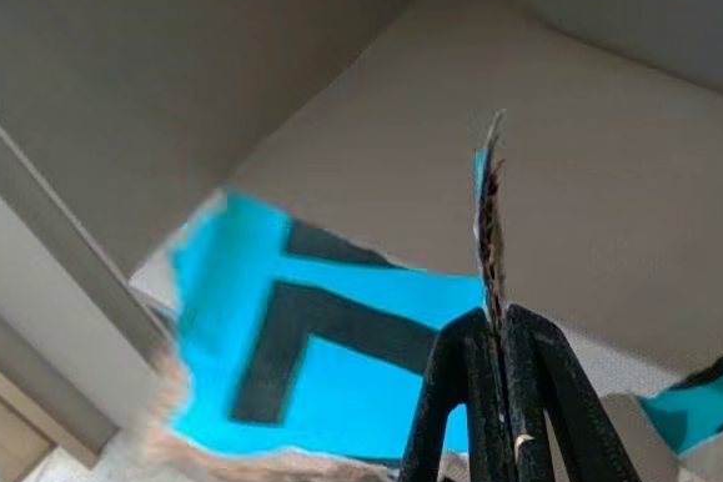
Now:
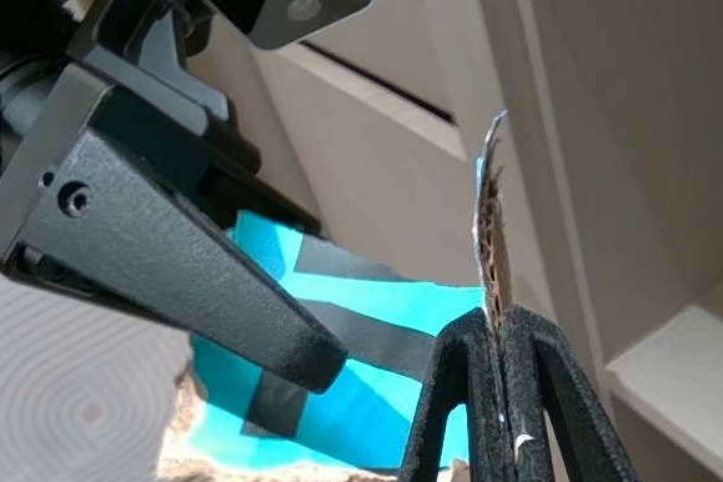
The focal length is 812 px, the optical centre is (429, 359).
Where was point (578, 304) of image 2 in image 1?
[64, 219]
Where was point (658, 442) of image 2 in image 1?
hidden
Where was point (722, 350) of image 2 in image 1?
hidden
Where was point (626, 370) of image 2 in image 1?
[146, 281]
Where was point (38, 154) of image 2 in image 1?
out of view
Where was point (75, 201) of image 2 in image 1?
out of view
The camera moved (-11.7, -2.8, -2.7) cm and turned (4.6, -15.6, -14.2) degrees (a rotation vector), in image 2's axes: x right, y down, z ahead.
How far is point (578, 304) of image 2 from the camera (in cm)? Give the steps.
Match in image 1: (64, 219)
Lens distortion: small
Corrected for the turn = (64, 219) rotated by (-4.6, 15.6, 14.2) degrees = (340, 241)
Disparity in x = 340 - 578 = -238 px
Pixels from centre = 340 - 429 = -89 px
Depth = (focal length * move right - pixels from centre * move ahead) / disparity = (812 * (-11.7) - (-89) * (-2.7)) / (-238) = (-9500.4 - 240.3) / (-238) = -9740.7 / (-238) = 40.9 cm
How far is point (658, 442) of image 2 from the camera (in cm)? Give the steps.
Match in image 1: hidden, so can't triangulate
Estimated depth ~ 48.7 cm
